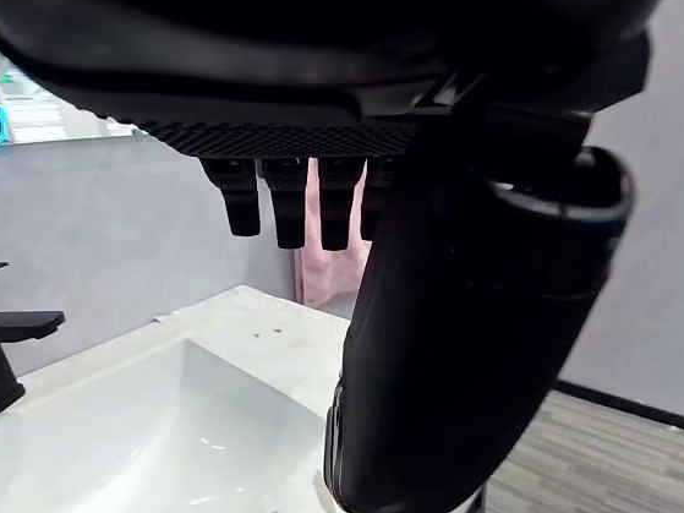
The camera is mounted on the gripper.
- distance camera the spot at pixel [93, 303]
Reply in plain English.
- I'd estimate 538mm.
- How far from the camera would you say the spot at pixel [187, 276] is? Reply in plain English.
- Maybe 637mm.
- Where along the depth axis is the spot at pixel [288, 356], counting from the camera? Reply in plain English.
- The depth is 457mm.
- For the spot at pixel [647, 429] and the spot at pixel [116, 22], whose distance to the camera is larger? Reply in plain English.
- The spot at pixel [647, 429] is farther.
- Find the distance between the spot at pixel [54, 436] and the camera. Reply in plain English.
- About 428mm.
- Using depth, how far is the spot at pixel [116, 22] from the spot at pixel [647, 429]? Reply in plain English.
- About 1785mm.
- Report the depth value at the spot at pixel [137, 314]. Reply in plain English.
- Roughly 587mm from the viewpoint.
